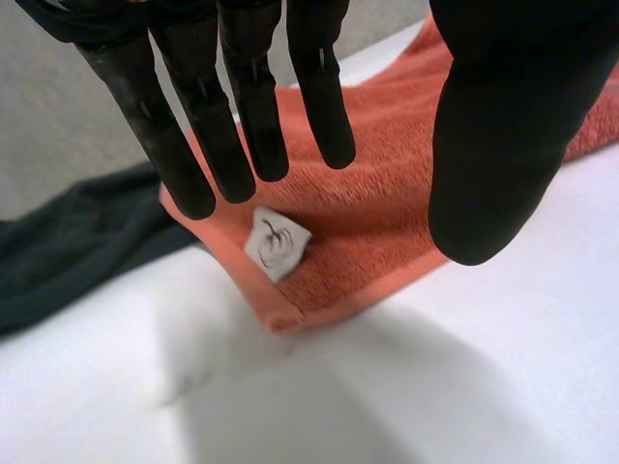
As far as I can tell, the spot at pixel column 51, row 67 is 56.0 cm from the camera.
Looking through the camera, the spot at pixel column 253, row 439 is about 13.9 cm away.
From the lens, the spot at pixel column 243, row 379 is about 16.3 cm away.
The estimated depth of the spot at pixel column 157, row 368 from the camera is 18.8 cm.
The spot at pixel column 94, row 126 sits deeper in the scene than the spot at pixel column 122, row 259, by 32.7 cm.
The picture puts the spot at pixel column 89, row 83 at a depth of 58.9 cm.
distance from the spot at pixel column 89, row 83 to the spot at pixel column 94, row 126 is roughly 6.4 cm
